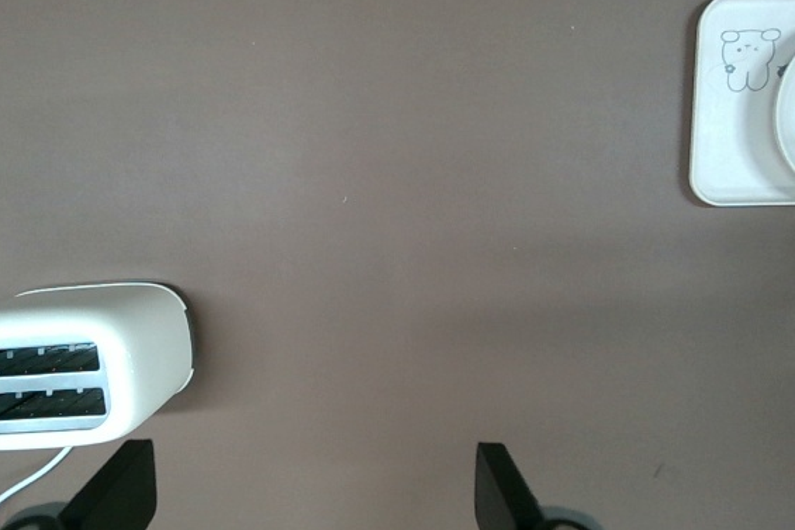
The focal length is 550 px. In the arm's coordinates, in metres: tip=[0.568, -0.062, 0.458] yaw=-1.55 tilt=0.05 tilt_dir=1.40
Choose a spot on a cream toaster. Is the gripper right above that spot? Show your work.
Cream toaster: at (42, 364)
Spot straight below the gripper: (362, 292)
Gap right in the image: about -0.296 m
Gap up in the image: about -0.051 m
Image right, in the arm's axes = (cos(yaw), sin(yaw)) = (cos(-1.55), sin(-1.55)) = (0.021, -1.000)
Image up, in the arm's axes = (-sin(yaw), cos(yaw)) = (1.000, 0.021)
Move = gap right * image right + gap up * image up = -0.296 * (0.021, -1.000) + (-0.051) * (1.000, 0.021) = (-0.057, 0.295) m
New position = tip + move = (0.568, -0.062) + (-0.057, 0.295) = (0.511, 0.233) m
Length of the move = sqrt((-0.057)^2 + 0.295^2) = 0.300 m
Lined up (within 0.02 m)? 0.300 >= 0.02, so no
